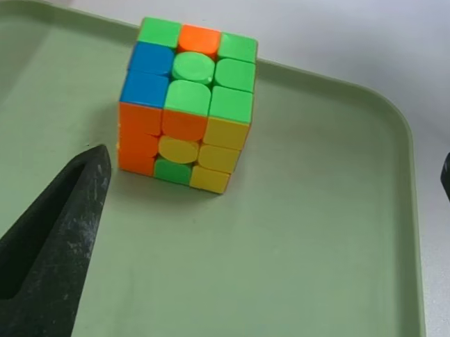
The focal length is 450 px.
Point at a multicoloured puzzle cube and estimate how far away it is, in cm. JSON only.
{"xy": [187, 92], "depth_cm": 19.0}
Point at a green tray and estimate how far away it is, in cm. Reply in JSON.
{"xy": [249, 313], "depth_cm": 20.1}
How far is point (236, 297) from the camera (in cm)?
20.4
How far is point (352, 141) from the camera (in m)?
0.27
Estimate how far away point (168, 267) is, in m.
0.21
